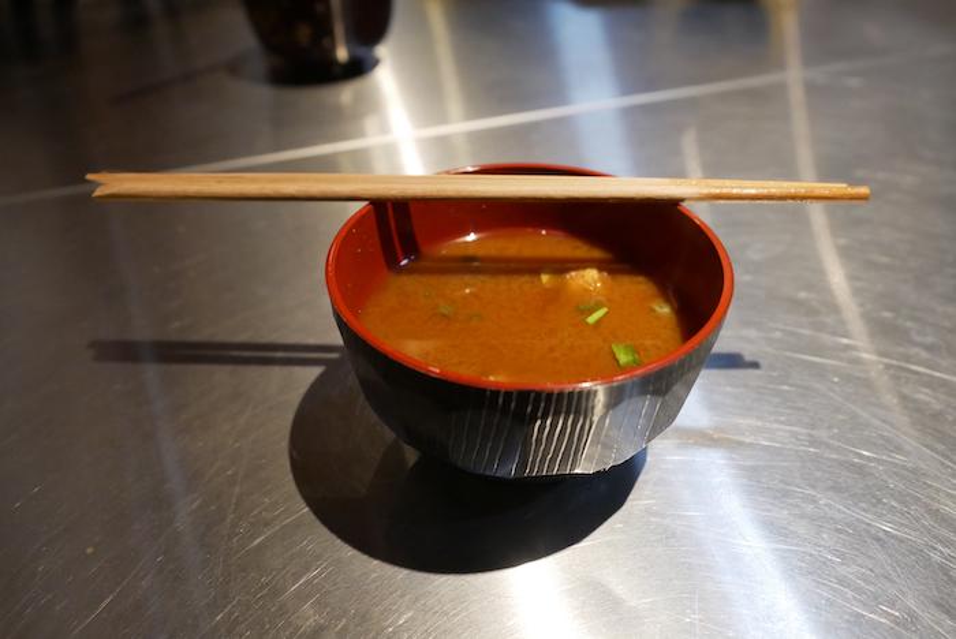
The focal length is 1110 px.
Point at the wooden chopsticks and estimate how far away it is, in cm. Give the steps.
Position in the image: (447, 185)
Endpoints: (92, 179), (867, 190)
Apparent size = sqrt((867 - 92)^2 + (190 - 179)^2) = 775 px
Physical size: about 23.7 cm
Depth = focal length * physical size / apparent size = 1110 * 23.7 / 775 = 33.9 cm
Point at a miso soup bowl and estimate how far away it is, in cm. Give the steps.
Position in the image: (530, 407)
Endpoints: (342, 336), (719, 331)
Apparent size = sqrt((719 - 342)^2 + (336 - 331)^2) = 377 px
Physical size: about 10.5 cm
Depth = focal length * physical size / apparent size = 1110 * 10.5 / 377 = 30.9 cm
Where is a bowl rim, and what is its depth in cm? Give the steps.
Position in the image: (527, 387)
Endpoints: (331, 296), (729, 305)
Apparent size = sqrt((729 - 331)^2 + (305 - 296)^2) = 398 px
Physical size: about 10.8 cm
Depth = focal length * physical size / apparent size = 1110 * 10.8 / 398 = 30.1 cm
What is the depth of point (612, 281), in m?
0.372
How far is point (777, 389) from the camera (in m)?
0.392
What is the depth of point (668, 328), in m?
0.351
